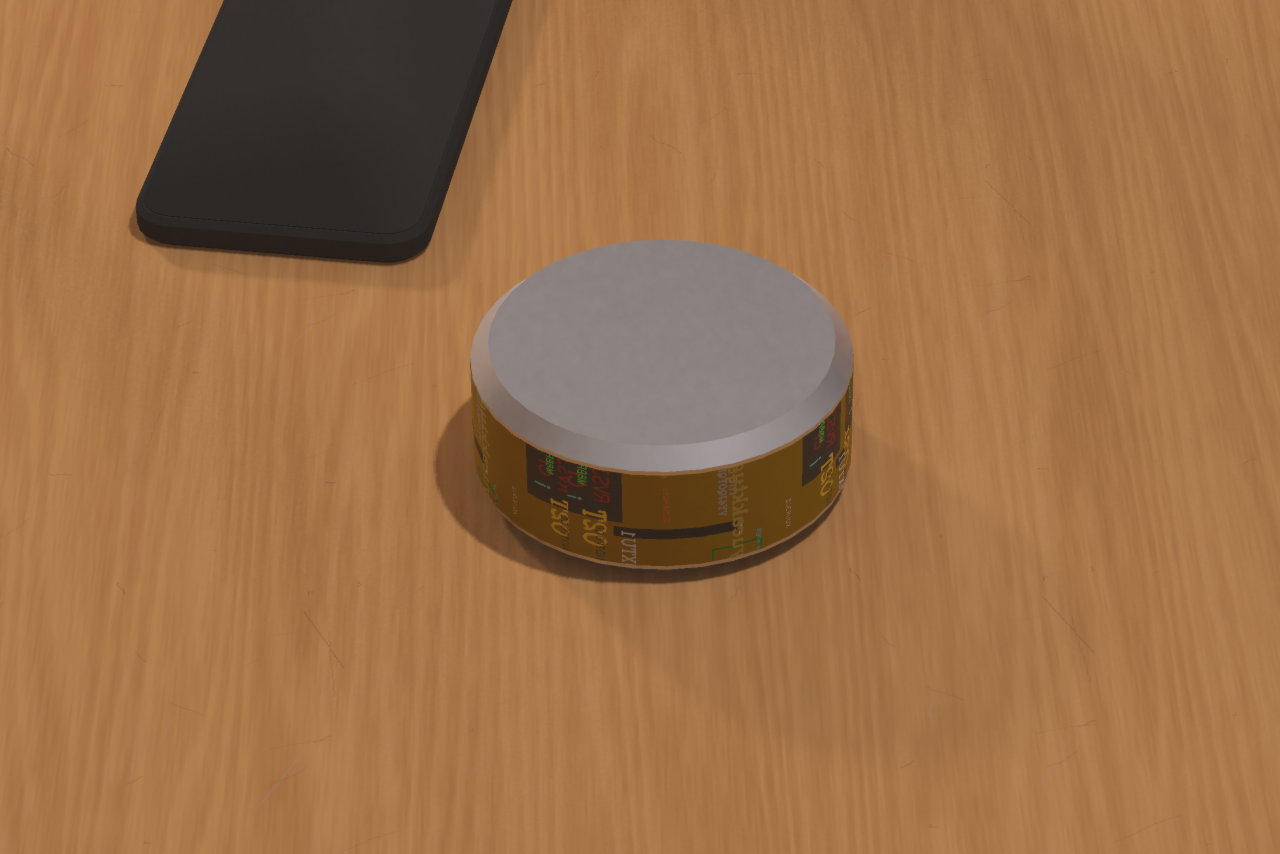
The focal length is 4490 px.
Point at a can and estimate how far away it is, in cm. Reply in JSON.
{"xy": [662, 405], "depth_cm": 97.5}
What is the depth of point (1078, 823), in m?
0.919
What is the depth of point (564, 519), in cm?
97.8
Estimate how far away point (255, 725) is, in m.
0.946
